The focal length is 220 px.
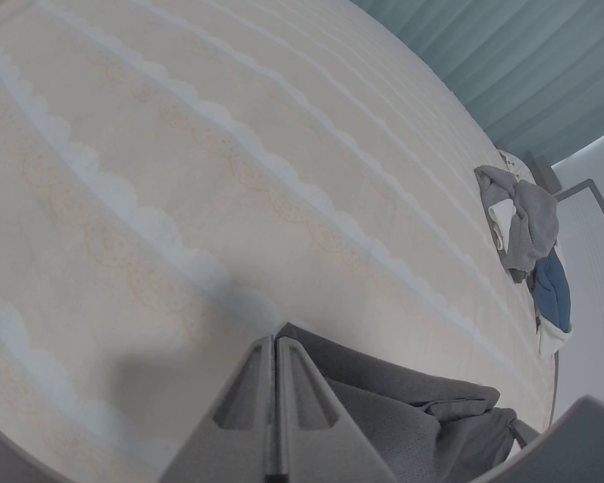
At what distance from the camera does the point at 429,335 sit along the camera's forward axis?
159mm

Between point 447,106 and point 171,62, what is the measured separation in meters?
0.719

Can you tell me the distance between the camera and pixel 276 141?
0.452 ft

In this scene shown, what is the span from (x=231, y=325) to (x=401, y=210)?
0.162 m

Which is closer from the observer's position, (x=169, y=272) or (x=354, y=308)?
(x=169, y=272)

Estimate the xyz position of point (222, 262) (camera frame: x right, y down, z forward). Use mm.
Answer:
(-36, 10, 99)

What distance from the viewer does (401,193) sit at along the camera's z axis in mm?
195

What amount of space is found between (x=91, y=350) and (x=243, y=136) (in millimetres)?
134

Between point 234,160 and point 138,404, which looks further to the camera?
point 234,160

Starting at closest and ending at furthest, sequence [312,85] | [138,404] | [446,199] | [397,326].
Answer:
[138,404]
[397,326]
[312,85]
[446,199]

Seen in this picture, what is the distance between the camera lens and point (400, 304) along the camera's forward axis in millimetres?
151

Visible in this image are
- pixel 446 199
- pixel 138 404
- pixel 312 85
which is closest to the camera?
pixel 138 404

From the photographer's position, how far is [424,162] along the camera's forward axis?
0.826ft

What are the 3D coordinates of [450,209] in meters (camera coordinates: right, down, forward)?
(0.180, -0.036, 0.247)

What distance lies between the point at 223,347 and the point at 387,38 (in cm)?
91.0

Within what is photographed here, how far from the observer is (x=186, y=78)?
11.8cm

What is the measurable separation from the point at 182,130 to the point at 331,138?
112mm

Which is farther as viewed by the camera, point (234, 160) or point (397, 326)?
point (397, 326)

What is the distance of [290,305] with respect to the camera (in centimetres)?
10.9

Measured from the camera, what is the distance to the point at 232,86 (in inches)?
5.31

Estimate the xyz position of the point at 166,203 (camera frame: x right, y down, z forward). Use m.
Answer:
(-0.063, -0.017, 0.092)

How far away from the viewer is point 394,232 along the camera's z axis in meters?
0.171

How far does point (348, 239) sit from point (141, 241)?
0.115 meters
